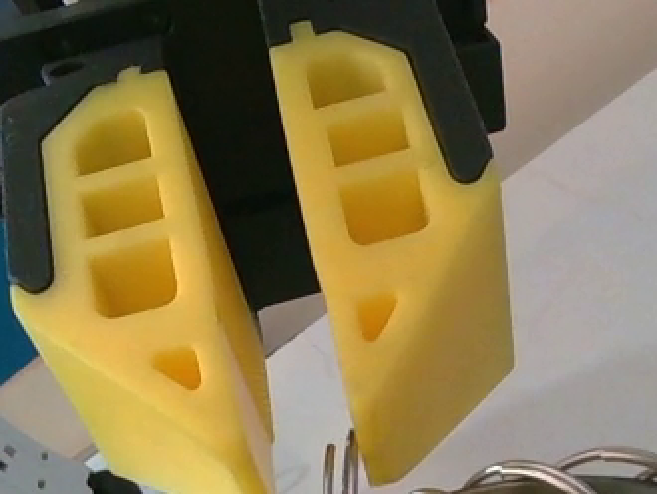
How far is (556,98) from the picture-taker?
0.759m

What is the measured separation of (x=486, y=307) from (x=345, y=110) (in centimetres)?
3.3

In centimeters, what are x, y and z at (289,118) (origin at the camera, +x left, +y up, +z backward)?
(0.5, 1.8, -11.0)

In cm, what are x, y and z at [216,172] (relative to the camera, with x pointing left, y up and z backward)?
(2.1, 1.4, -15.0)

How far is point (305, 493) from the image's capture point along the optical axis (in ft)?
1.950

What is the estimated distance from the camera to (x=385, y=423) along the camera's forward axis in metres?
0.087

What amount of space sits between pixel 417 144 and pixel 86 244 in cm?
4.5

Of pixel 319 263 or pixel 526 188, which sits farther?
pixel 526 188

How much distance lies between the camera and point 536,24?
725mm

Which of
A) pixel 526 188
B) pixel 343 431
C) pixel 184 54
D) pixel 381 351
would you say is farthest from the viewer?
pixel 526 188

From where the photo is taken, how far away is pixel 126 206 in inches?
4.31

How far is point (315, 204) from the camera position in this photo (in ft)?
0.330

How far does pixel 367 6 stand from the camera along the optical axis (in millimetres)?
123

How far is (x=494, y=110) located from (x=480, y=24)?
0.66 inches

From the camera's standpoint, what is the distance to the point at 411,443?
0.302 ft

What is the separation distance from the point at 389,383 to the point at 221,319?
0.023 metres

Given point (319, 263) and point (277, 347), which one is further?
point (277, 347)

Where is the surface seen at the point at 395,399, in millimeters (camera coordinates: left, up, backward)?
(-8, -17, -87)

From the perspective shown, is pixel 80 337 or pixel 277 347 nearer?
pixel 80 337

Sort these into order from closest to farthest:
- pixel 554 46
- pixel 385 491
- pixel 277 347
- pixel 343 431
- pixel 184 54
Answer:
pixel 184 54
pixel 385 491
pixel 343 431
pixel 554 46
pixel 277 347

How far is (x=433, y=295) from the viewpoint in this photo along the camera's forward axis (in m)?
0.092

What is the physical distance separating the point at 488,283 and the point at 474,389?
0.047ft

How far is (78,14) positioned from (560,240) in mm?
529
